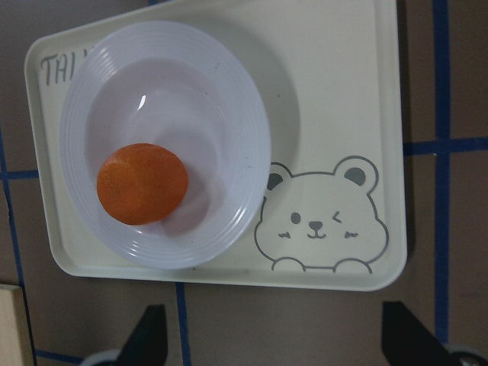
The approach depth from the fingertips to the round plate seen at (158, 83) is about 0.196 meters.
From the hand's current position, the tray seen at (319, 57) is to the right.
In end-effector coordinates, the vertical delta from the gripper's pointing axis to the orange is 0.046 meters up.
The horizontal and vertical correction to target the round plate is 0.096 meters to the left and 0.132 meters up.
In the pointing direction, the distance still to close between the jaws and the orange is 0.136 meters.
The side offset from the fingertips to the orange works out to 0.096 meters to the left.
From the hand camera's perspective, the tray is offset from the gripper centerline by 0.145 meters up.
